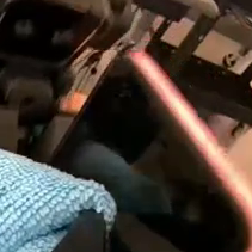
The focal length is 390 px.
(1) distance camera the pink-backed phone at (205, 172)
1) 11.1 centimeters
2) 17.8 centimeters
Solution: 1)
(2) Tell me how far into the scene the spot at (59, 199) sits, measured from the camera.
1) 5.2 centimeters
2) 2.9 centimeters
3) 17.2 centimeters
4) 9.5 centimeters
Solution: 4)
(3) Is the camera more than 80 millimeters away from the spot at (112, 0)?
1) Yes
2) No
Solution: 1)
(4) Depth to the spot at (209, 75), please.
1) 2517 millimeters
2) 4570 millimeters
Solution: 1)
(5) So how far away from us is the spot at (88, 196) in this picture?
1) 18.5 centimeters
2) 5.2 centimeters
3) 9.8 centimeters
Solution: 3)
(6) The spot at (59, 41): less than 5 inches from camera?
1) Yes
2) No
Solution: 2)
